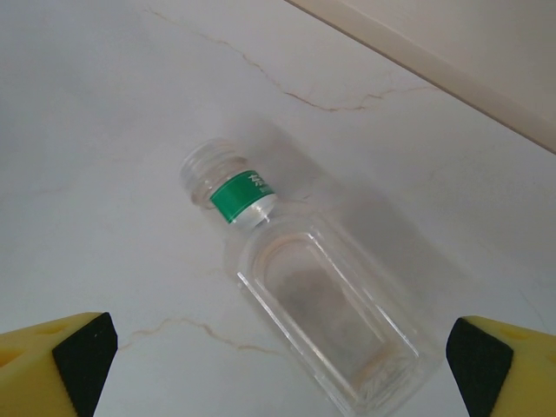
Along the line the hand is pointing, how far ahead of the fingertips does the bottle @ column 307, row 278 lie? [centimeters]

10.3 centimeters.

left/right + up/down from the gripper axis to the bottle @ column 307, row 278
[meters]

Right 0.017 meters, down 0.063 meters.

